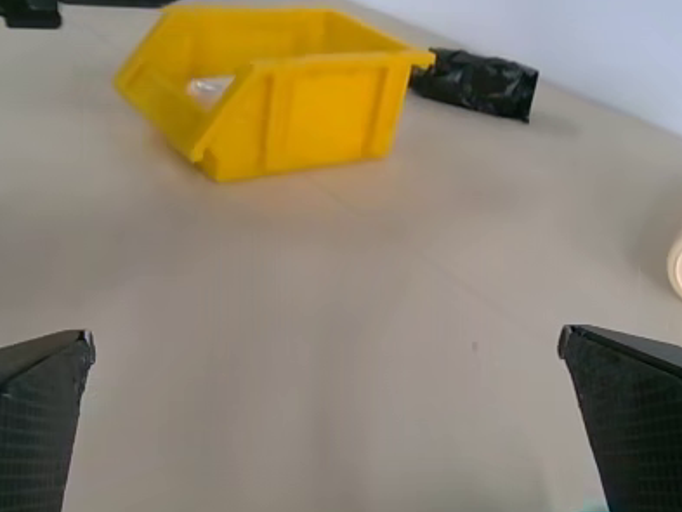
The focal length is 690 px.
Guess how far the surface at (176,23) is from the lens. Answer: Around 51.1cm
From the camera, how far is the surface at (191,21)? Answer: Around 52.0cm
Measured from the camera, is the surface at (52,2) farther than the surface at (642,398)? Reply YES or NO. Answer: YES
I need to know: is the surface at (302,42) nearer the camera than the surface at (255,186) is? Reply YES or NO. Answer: NO
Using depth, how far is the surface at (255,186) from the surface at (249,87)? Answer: Around 7.1cm
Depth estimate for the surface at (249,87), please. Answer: Around 43.2cm
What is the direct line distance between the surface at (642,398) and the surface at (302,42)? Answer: Around 55.3cm
